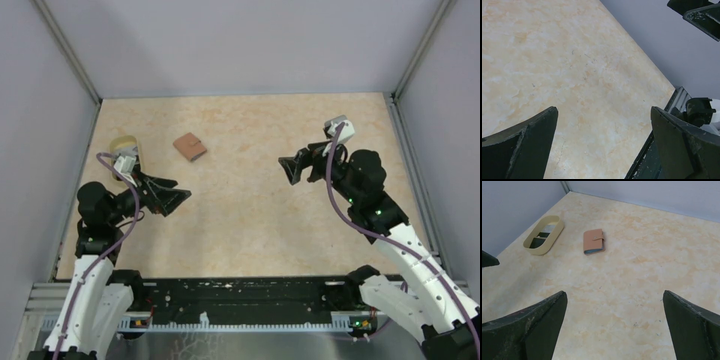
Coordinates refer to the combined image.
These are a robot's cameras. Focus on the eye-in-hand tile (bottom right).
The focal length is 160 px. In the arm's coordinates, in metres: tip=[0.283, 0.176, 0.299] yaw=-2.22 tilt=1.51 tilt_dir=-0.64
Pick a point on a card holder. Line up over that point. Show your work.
Card holder: pixel (593, 241)
Where the gripper would land: (638, 352)
Error right in the picture ≈ -0.129 m
Error up in the picture ≈ 0.352 m
Picture right, in the arm's axes = (cos(yaw), sin(yaw)) = (cos(-2.22), sin(-2.22)) = (-0.605, -0.797)
Picture up, in the arm's axes = (-sin(yaw), cos(yaw)) = (0.797, -0.605)
Move = error right × picture right + error up × picture up = -0.129 × (-0.605, -0.797) + 0.352 × (0.797, -0.605) = (0.359, -0.110) m
Goal = tip + move = (0.283, 0.176) + (0.359, -0.110) = (0.642, 0.066) m
Length of the move = √(0.359² + (-0.110)²) = 0.375 m
Lined up already (within 0.02 m)? 0.375 ≥ 0.02, so no
